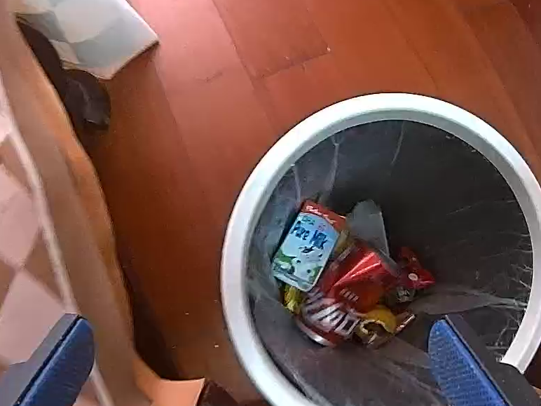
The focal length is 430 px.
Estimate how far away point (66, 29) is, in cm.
45.2
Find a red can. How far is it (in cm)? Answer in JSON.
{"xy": [335, 320], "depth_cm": 41.2}
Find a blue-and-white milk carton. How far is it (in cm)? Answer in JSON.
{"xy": [304, 249], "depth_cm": 43.8}
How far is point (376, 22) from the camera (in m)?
0.604
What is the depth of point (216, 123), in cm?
57.7
